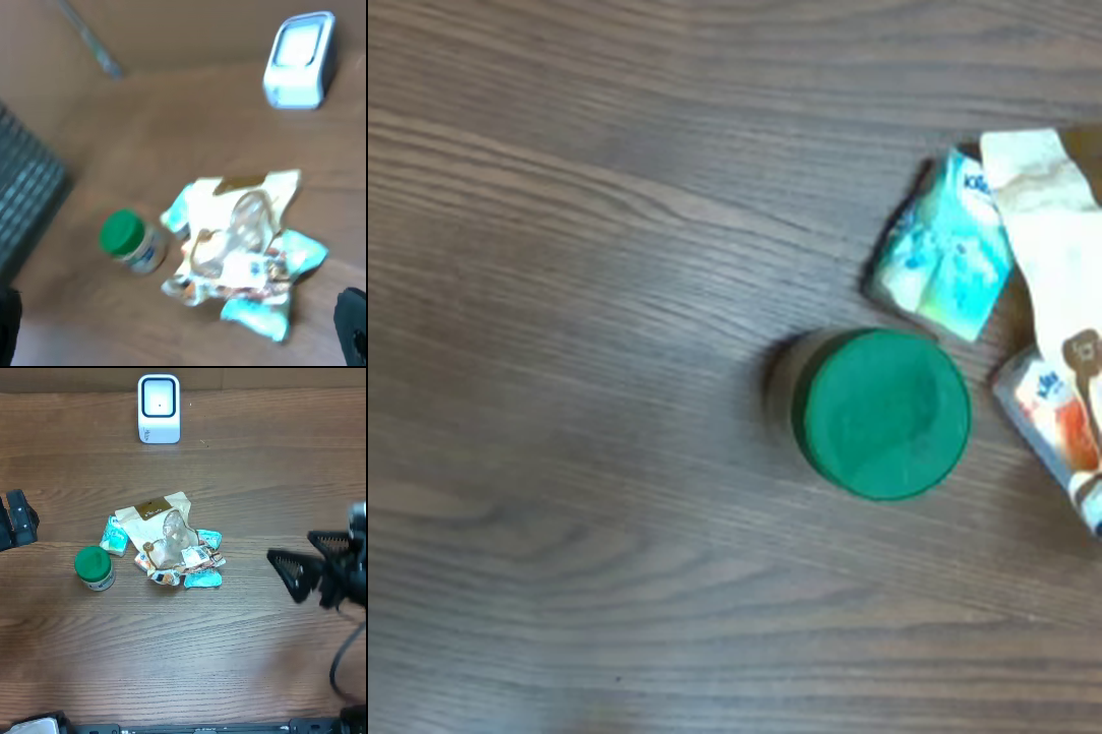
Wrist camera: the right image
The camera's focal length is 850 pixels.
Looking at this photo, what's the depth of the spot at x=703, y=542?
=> 39.6 cm
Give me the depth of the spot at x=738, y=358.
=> 39.4 cm
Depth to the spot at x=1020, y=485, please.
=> 41.5 cm
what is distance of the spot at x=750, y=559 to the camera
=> 39.9 cm
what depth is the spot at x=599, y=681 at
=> 39.2 cm
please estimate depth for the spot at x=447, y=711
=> 38.4 cm
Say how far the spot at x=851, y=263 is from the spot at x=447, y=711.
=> 28.0 cm
